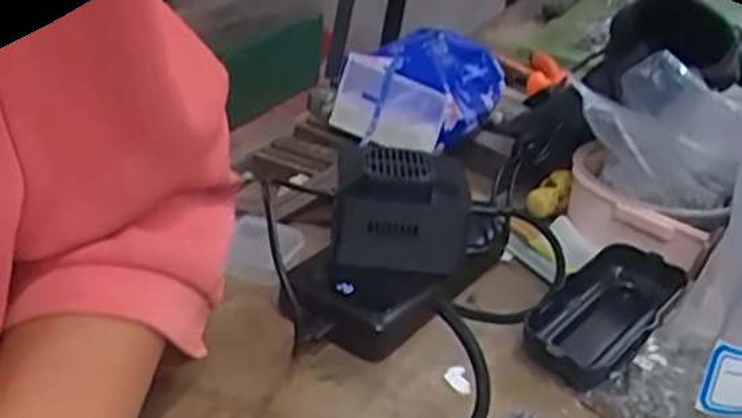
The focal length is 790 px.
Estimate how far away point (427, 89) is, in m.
0.59
